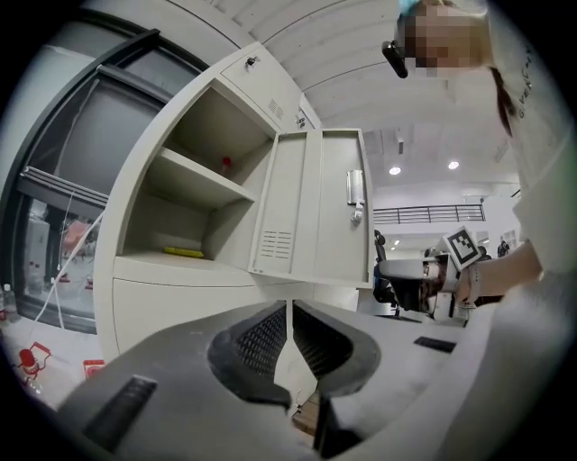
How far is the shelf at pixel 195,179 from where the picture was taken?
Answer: Approx. 28.4 cm.
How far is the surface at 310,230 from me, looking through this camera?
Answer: Approx. 28.9 cm.
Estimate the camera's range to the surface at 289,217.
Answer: Approx. 31.2 cm.
